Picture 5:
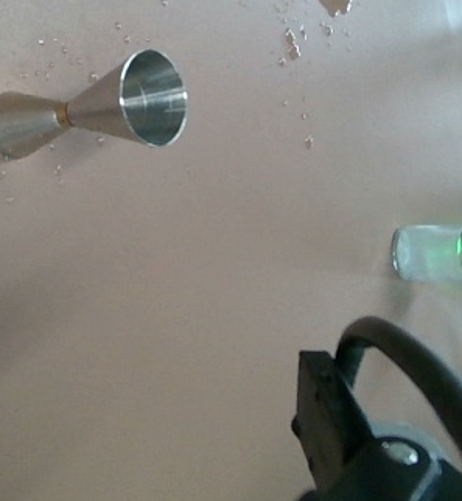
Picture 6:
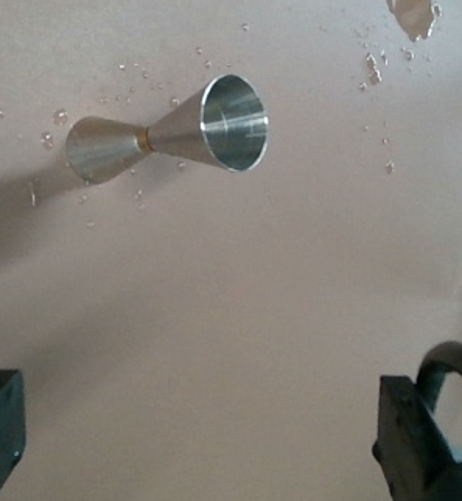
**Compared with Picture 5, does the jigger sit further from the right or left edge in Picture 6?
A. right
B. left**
B

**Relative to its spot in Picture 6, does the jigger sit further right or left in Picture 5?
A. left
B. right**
A

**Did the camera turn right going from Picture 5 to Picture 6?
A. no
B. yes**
A

